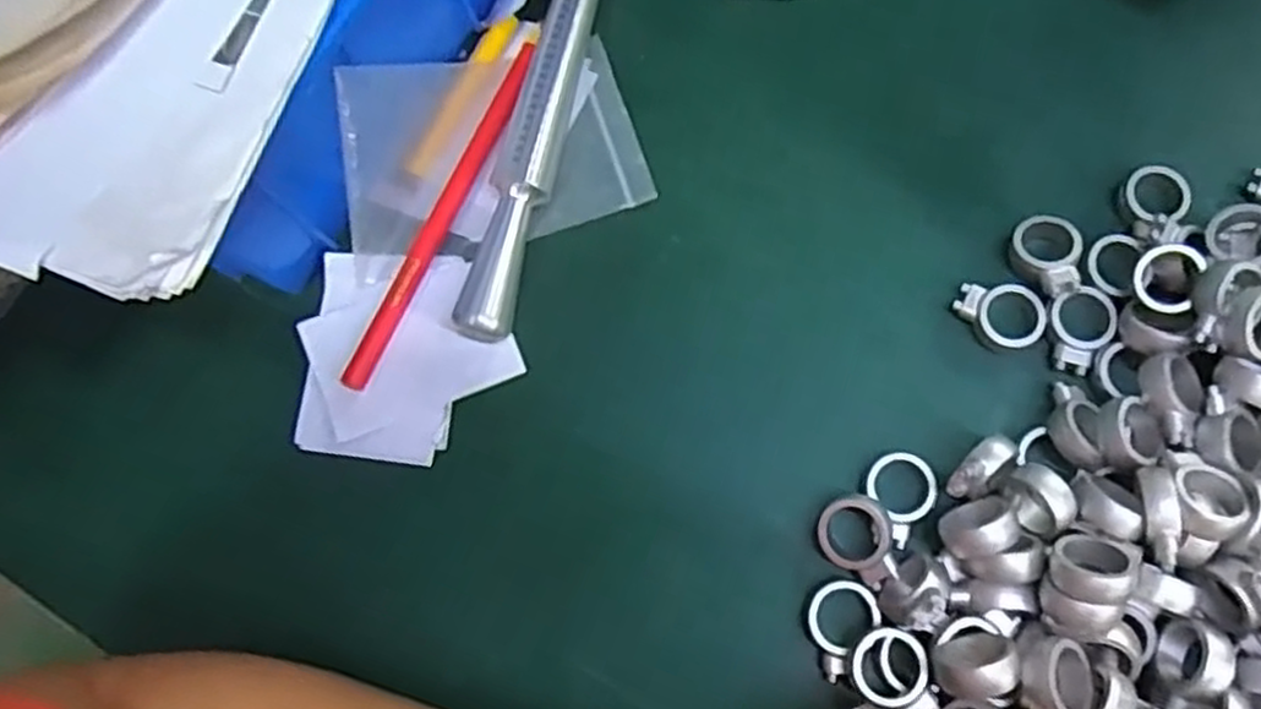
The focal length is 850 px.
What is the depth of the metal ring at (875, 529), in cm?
30.5
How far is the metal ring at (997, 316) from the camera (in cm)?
33.1
